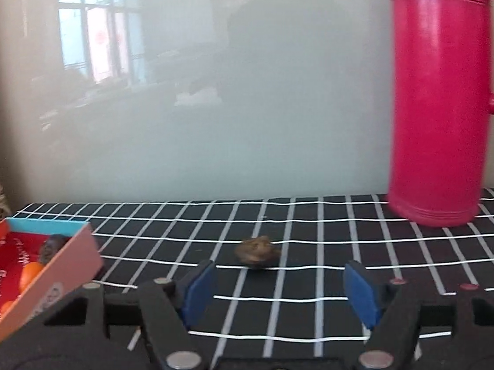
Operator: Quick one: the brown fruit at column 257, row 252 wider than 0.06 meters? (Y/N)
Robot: N
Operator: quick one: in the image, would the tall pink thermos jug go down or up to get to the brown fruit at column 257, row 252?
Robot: Down
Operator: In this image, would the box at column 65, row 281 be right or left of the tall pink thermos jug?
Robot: Left
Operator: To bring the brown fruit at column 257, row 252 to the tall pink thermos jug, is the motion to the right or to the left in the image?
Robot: Right
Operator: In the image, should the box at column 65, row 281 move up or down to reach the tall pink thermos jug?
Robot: Up
